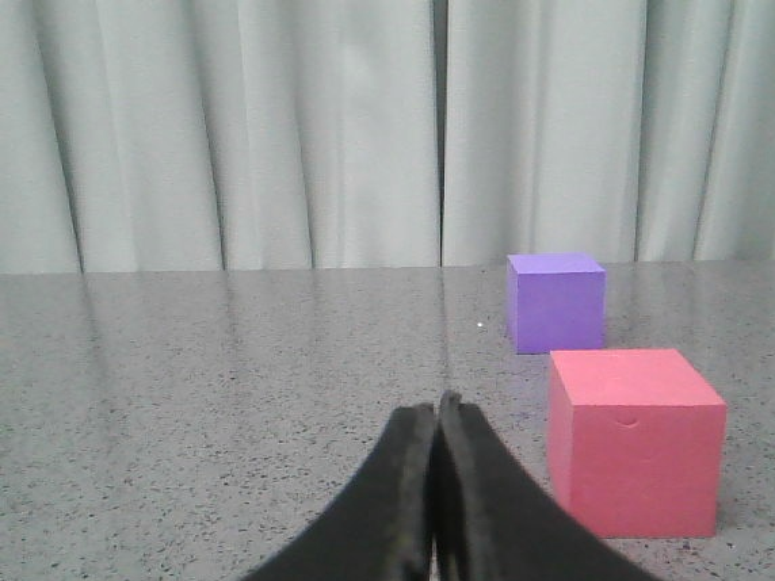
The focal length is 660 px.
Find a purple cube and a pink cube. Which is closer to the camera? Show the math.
Purple cube: pixel (556, 290), depth: about 46.3 cm
Pink cube: pixel (637, 420), depth: about 26.2 cm
Comparison: 26.2 < 46.3
Closer: pink cube
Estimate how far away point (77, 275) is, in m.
0.737
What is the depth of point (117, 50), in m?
0.656
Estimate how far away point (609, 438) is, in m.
0.264
